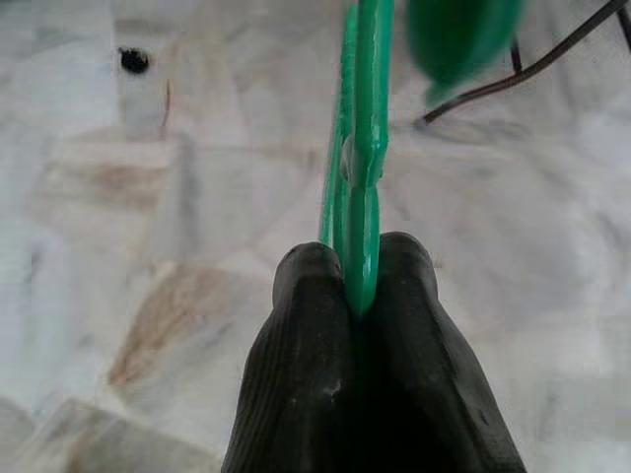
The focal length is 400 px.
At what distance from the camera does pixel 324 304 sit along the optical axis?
64 millimetres

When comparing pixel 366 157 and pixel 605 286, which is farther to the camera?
pixel 605 286

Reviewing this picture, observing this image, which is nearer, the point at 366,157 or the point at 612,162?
the point at 366,157

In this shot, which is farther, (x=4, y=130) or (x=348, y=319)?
(x=4, y=130)

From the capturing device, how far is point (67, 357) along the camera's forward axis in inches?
30.69

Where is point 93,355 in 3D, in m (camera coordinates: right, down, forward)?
(-0.442, 0.233, 0.774)

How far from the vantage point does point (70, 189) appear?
0.910 metres

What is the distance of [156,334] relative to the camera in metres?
0.776

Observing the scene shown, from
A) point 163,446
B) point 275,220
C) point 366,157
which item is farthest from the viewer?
point 275,220

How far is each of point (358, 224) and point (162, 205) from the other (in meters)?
0.901

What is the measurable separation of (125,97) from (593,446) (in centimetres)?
124.9

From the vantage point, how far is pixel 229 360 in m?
0.747

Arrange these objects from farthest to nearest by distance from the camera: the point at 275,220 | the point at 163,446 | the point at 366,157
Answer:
1. the point at 275,220
2. the point at 163,446
3. the point at 366,157

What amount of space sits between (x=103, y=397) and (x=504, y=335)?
0.759 m

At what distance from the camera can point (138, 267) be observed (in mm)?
832

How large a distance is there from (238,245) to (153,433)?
378mm

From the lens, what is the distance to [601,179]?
0.861 metres

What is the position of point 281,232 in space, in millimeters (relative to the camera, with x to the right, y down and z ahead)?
(-81, -8, 847)

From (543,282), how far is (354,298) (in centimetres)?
84.5

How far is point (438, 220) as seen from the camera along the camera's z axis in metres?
0.836

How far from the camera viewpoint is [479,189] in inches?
33.99

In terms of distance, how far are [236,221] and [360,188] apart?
0.822 meters

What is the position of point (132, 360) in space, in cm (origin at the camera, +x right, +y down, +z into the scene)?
(-35.9, 23.8, 76.1)
